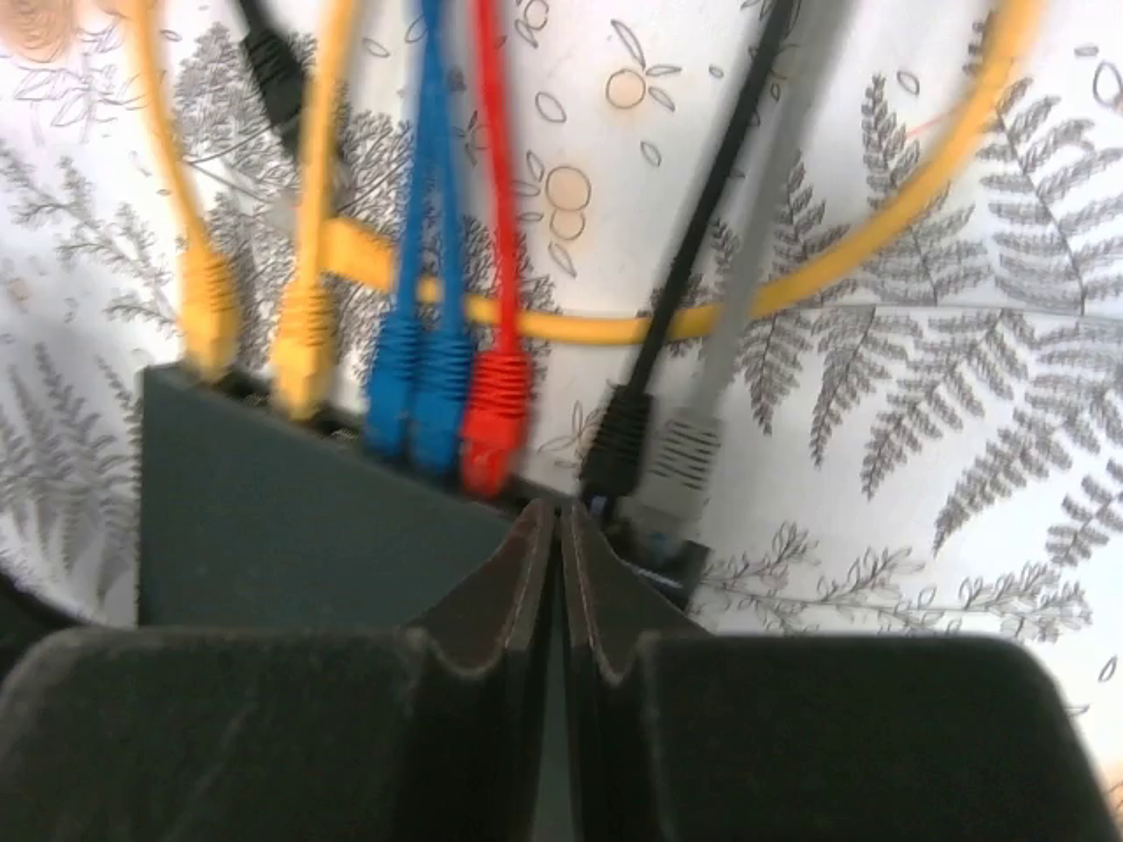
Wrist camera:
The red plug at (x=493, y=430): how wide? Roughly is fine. about 15mm
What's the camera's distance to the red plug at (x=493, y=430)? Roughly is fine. about 169mm
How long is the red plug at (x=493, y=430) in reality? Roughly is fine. about 36mm
